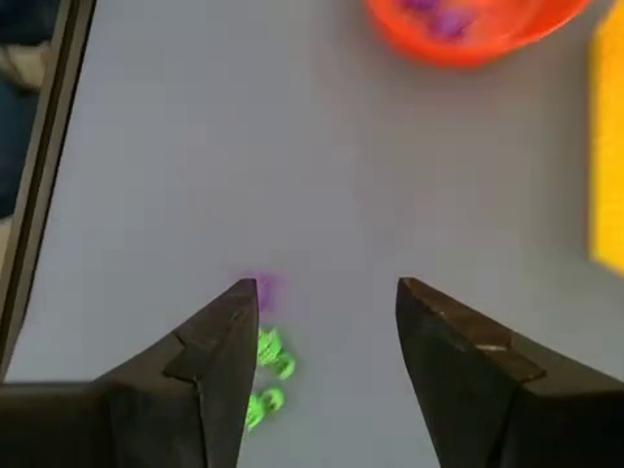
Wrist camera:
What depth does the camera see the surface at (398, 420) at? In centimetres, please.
23.0
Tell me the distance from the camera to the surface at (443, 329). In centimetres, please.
8.3
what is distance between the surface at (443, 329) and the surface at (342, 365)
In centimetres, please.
15.9
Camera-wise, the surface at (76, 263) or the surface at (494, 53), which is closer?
surface at (494, 53)
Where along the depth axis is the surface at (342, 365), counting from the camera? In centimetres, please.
23.2
